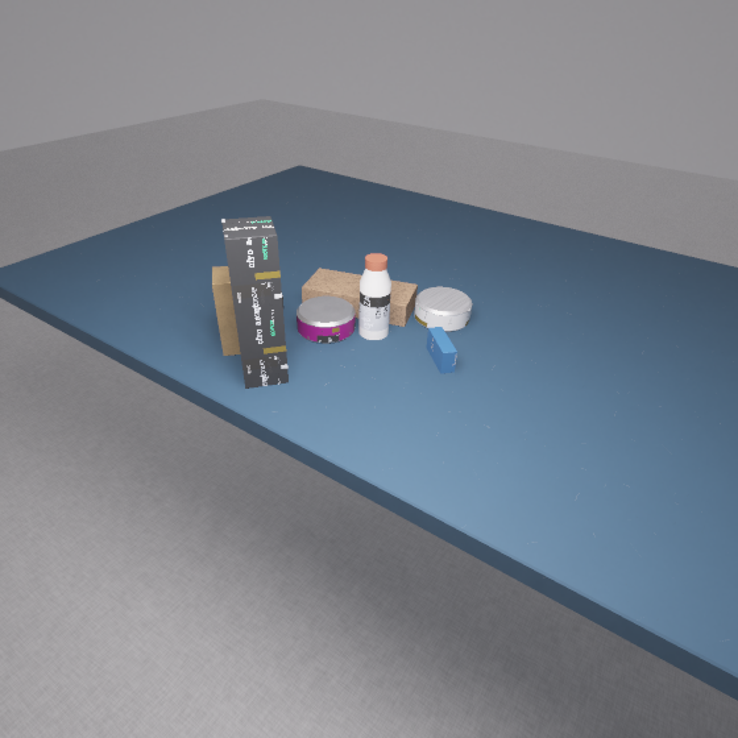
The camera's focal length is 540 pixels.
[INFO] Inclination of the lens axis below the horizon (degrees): 36
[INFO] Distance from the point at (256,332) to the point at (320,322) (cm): 13
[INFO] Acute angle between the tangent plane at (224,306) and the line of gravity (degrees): 0
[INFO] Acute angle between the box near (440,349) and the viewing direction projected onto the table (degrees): 14
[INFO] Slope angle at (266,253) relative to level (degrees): 90
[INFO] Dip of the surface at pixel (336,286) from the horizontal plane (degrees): 1
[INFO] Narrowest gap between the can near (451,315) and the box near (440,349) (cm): 4
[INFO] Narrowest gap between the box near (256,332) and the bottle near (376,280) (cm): 12
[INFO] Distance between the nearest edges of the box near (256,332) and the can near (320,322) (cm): 5
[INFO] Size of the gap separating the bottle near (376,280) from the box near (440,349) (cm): 6
